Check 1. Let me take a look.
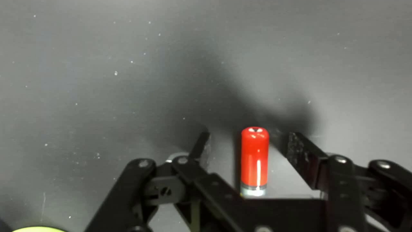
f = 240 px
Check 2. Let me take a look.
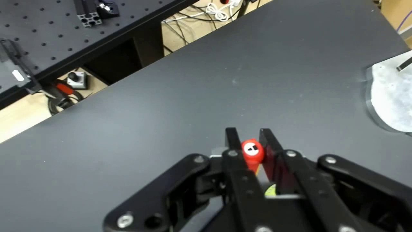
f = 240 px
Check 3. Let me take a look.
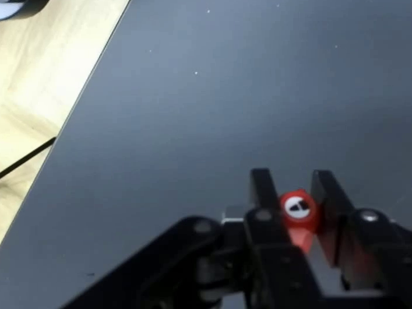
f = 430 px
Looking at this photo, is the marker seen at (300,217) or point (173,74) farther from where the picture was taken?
Point (173,74)

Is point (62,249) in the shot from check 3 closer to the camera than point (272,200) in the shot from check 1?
No

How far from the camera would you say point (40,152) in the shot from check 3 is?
133.6 centimeters

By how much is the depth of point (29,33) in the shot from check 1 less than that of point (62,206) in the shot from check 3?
24.4 centimeters

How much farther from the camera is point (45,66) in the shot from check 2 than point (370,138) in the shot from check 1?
21.6 centimeters

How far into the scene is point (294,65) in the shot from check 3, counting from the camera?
30.0 centimeters

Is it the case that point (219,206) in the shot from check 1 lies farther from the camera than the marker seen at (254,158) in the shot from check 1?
No

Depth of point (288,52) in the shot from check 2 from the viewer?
53.3 centimeters

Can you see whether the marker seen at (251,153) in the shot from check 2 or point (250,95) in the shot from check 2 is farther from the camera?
Point (250,95) in the shot from check 2

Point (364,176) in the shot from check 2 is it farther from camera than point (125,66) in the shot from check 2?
No

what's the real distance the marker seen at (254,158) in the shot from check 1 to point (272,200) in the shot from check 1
6.2 centimeters

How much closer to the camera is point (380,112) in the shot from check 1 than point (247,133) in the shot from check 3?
15.6 centimeters

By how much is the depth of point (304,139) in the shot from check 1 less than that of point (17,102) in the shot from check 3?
113.3 centimeters

